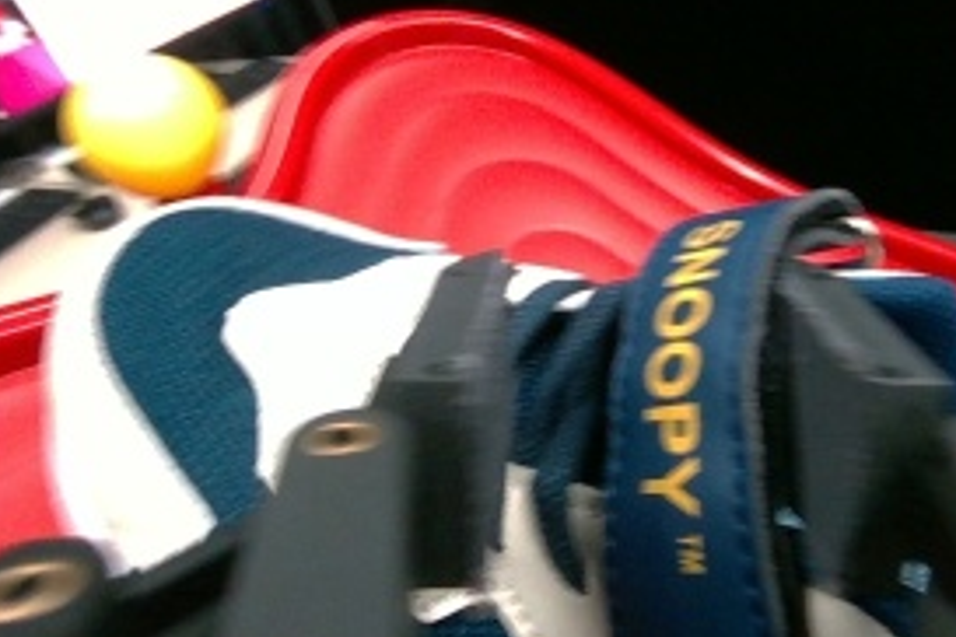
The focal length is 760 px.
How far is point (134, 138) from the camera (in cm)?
15.8
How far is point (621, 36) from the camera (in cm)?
150.6
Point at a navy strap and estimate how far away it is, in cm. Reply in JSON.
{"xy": [670, 407], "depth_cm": 9.4}
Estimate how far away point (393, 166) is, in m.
0.239
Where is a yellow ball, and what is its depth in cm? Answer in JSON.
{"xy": [145, 110], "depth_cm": 15.8}
